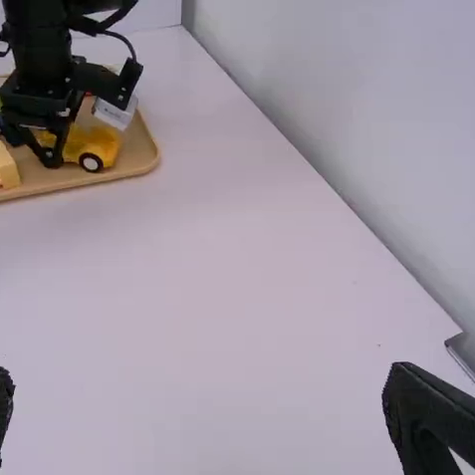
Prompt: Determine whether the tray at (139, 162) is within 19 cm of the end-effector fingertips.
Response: No

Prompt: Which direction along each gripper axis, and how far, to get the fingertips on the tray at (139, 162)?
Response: Left 7.5 cm, then down 4.9 cm, then forward 41.1 cm

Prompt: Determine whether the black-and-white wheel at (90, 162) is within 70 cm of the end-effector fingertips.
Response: Yes

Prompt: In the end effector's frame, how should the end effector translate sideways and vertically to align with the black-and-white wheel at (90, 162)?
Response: Left 12.8 cm, then down 4.1 cm

